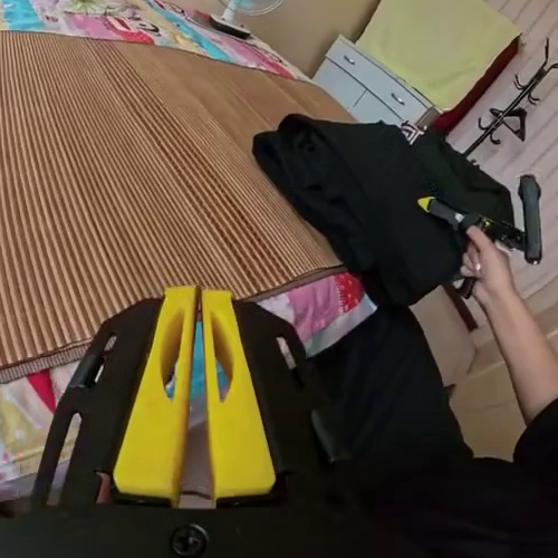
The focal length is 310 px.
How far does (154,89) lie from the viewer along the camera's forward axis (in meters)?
0.539

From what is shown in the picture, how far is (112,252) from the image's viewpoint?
0.945 feet

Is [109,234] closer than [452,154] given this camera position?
Yes

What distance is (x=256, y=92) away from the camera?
823mm

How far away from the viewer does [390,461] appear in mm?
372

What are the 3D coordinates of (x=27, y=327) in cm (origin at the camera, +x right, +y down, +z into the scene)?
(-20.3, 3.9, 19.9)

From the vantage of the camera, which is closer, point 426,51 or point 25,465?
point 25,465

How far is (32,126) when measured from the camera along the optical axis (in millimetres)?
315

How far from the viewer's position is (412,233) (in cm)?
56.9

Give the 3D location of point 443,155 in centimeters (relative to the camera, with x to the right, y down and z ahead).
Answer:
(35.1, -25.1, 59.6)

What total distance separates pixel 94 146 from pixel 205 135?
0.220m

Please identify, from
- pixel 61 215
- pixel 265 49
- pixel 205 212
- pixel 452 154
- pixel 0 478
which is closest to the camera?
pixel 0 478

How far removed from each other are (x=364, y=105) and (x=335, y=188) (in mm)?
1817

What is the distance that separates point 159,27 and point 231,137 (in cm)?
72.5

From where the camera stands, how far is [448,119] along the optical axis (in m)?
1.861

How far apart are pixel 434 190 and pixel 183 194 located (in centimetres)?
48.4

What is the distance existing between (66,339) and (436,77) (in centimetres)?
238.1

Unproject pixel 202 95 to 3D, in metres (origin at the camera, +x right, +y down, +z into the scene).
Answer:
(-0.154, -0.419, 0.634)

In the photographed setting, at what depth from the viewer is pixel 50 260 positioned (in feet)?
0.796

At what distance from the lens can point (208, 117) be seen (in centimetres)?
57.7

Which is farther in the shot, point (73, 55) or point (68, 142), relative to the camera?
point (73, 55)

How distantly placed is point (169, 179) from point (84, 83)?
0.969ft

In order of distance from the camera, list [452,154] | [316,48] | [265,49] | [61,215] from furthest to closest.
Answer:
[316,48] > [265,49] > [452,154] > [61,215]
